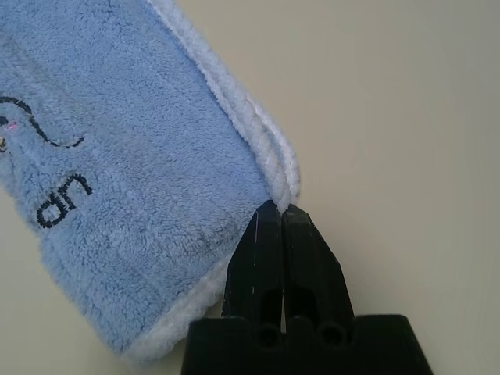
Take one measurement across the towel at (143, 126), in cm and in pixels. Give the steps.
Actual span ≈ 9.9 cm
Opposite edges: (27, 224), (220, 62)
Span in pixels = √((220 - 27)² + (224 - 62)²) = 252 px
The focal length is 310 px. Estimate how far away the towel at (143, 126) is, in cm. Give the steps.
Distance = focal length × actual span / span in pixels = 310 × 9.9 / 252 = 12.2 cm
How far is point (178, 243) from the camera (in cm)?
11.3
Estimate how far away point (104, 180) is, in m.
0.116
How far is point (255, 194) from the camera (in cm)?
12.2
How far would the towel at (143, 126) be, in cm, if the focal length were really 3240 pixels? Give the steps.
Distance = focal length × actual span / span in pixels = 3240 × 9.9 / 252 = 127.3 cm
